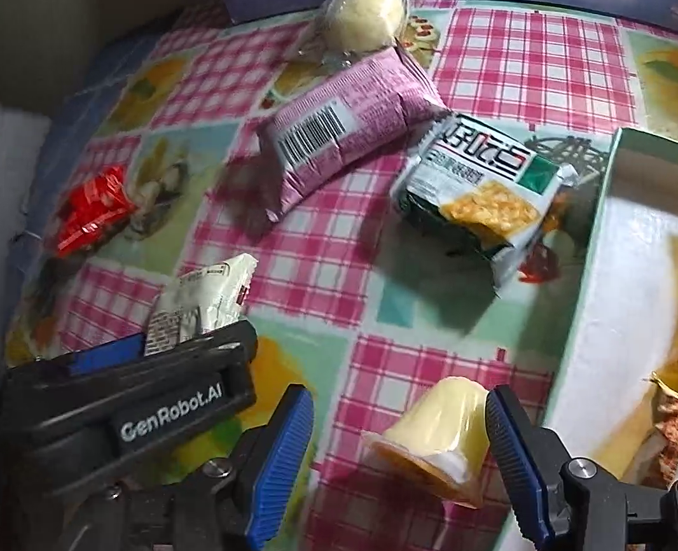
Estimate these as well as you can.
distance the yellow jelly cup seen at [440, 433] and the red packet seen at [90, 210]
Answer in m. Return JSON.

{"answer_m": 0.263}

What is the Euclidean distance between the point at [322, 324] and the pink packet seen at [345, 128] in m? Return JSON.

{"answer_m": 0.092}

Find the depth of the pink packet seen at [345, 128]. Answer in m. Return JSON.

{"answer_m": 0.177}

Check whether the distance from the camera to the yellow jelly cup seen at [440, 433] exceeds 0.04 meters. Return JSON.

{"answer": true}

Give the depth of the green-and-white cracker pack seen at [484, 191] relative to the camera. Answer in m. Return JSON.

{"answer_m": 0.144}

